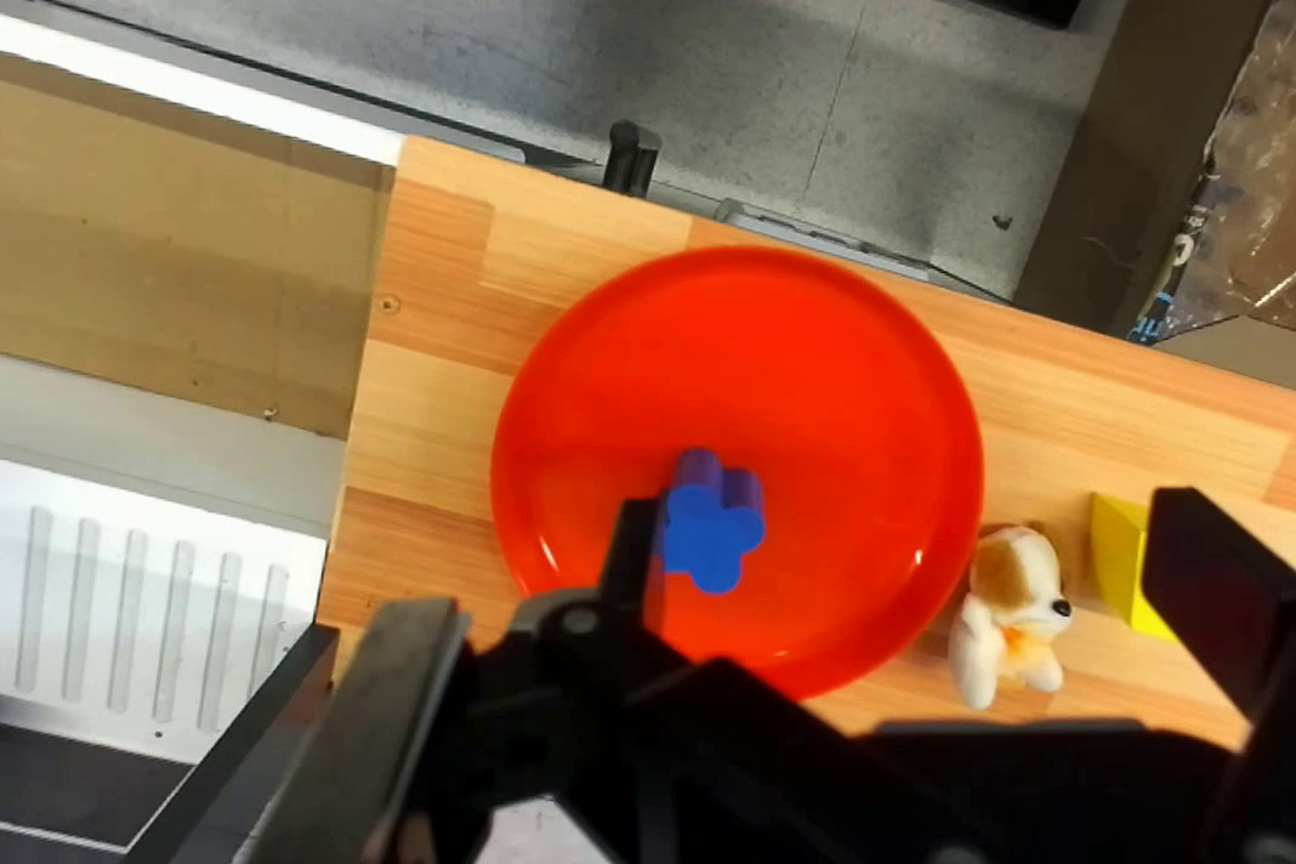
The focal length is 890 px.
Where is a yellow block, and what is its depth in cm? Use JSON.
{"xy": [1115, 516], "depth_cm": 34.8}
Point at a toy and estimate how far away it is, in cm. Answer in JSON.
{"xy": [1013, 617], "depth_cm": 34.0}
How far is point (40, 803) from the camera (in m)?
0.337
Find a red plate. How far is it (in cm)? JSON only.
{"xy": [738, 352], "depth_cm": 33.3}
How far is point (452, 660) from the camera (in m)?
0.105
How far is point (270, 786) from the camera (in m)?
0.326
